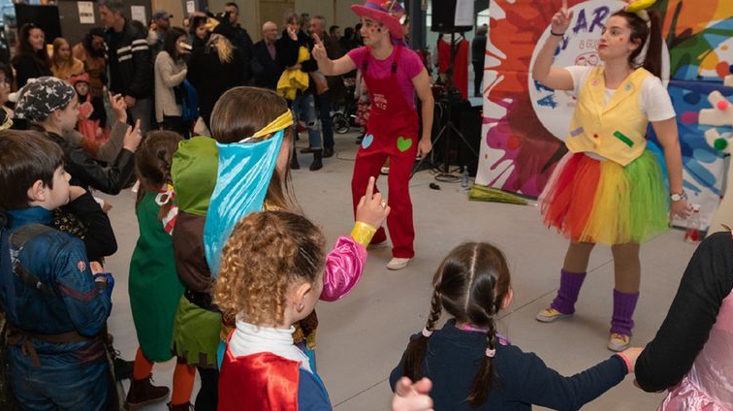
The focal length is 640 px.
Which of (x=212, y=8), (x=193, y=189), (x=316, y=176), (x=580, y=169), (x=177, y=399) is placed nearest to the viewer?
(x=193, y=189)

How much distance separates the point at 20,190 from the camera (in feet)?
5.97

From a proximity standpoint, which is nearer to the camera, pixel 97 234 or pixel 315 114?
pixel 97 234

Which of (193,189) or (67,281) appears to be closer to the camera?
(67,281)

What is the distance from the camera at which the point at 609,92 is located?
309 centimetres

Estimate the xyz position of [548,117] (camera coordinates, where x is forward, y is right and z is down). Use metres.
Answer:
(5.67, 1.62, -0.77)

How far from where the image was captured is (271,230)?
4.14ft

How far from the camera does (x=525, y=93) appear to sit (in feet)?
19.2

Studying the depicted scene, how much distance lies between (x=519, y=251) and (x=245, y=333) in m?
3.69

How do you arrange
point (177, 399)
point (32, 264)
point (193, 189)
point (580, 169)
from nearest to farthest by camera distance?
point (32, 264) < point (193, 189) < point (177, 399) < point (580, 169)

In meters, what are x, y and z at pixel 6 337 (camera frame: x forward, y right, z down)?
(1.93, -1.05, 0.39)

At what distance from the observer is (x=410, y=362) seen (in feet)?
4.56

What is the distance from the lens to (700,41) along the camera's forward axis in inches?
187

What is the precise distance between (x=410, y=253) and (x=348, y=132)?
19.0 feet

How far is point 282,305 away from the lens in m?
1.21

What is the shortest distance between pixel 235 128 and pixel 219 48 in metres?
5.14

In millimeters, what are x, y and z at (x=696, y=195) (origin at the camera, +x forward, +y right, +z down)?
(4898, 2609, -80)

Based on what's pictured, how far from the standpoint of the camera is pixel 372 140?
4430mm

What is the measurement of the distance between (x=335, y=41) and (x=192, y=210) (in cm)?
804

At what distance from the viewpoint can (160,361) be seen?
2.60 m

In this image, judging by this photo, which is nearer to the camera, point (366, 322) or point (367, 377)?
point (367, 377)

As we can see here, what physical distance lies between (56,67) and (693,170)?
6.56m

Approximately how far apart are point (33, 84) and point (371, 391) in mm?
1924
